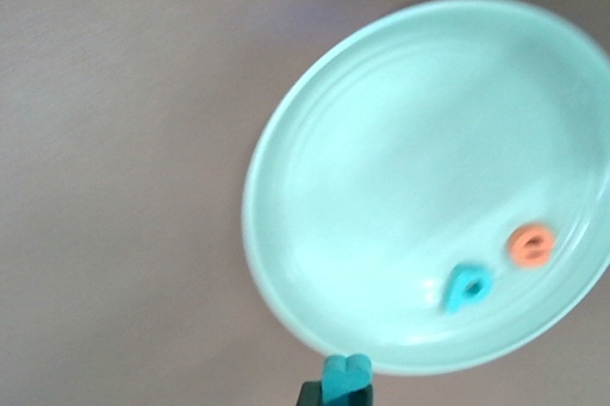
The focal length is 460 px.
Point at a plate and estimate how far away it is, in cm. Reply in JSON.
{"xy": [468, 119], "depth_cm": 22.7}
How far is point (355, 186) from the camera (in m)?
0.237
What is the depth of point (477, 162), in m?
0.240
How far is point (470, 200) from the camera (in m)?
0.250
